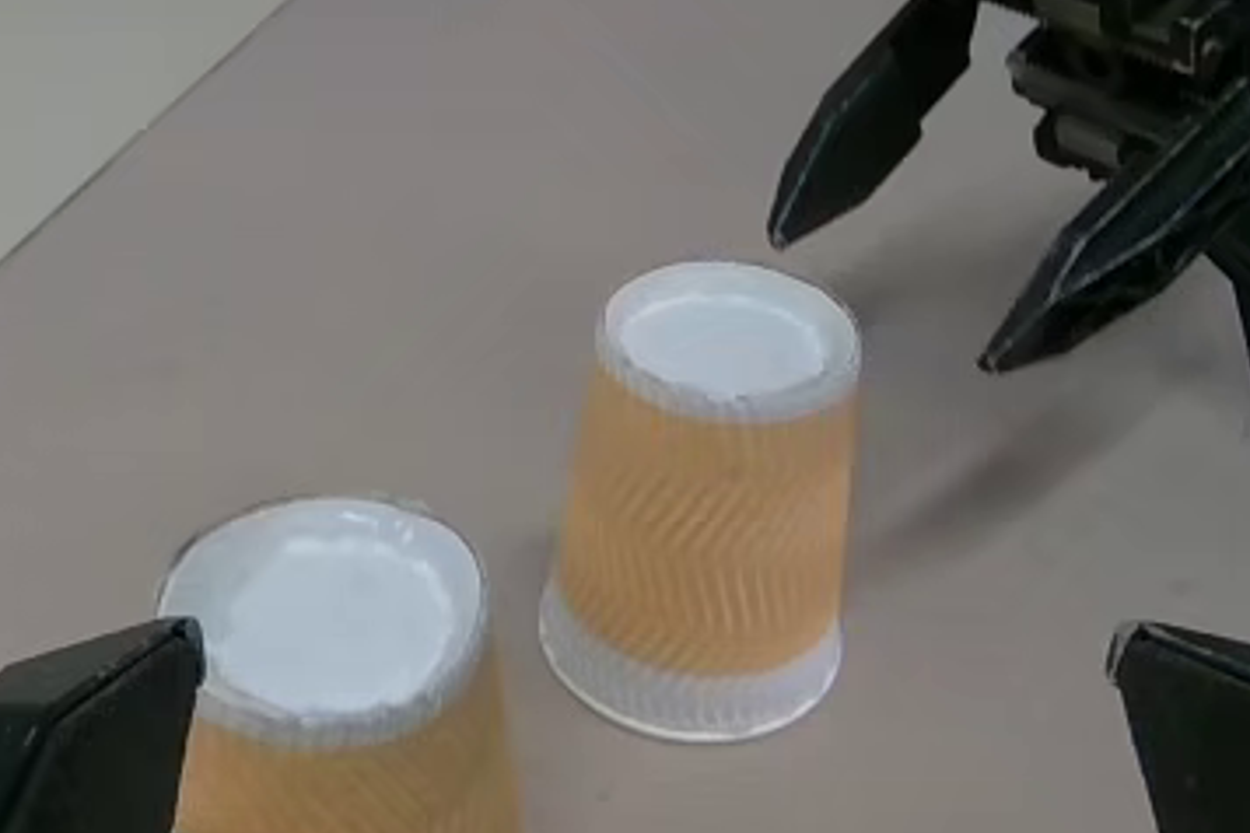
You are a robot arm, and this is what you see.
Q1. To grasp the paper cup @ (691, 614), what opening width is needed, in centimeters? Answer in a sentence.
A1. The paper cup @ (691, 614) is approximately 5.7 cm in width.

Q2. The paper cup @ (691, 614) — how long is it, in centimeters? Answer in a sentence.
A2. Measured end to end, the paper cup @ (691, 614) is approximately 10.2 cm.

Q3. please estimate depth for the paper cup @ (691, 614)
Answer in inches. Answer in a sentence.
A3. In camera coordinates, the paper cup @ (691, 614) has a depth of 11.4 in.

